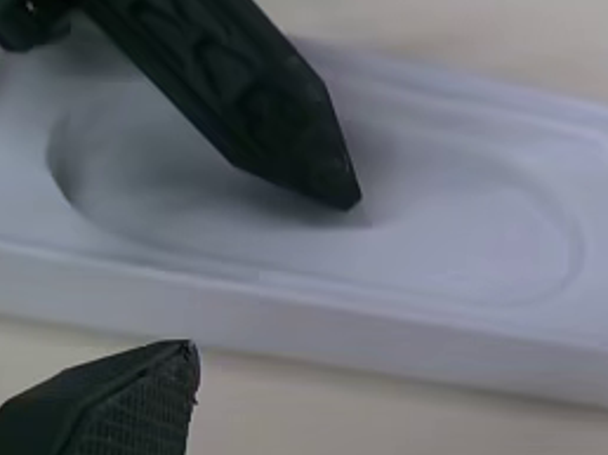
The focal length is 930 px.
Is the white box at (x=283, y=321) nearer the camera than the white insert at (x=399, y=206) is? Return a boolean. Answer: True
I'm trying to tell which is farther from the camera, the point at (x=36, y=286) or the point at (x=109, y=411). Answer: The point at (x=36, y=286).
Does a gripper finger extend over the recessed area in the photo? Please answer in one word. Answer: Yes
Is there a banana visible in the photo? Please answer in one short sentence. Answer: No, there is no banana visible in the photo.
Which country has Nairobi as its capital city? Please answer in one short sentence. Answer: Nairobi is the capital city of Kenya.
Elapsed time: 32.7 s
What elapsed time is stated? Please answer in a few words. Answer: 32.7 seconds
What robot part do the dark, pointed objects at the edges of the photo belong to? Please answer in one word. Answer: Gripper
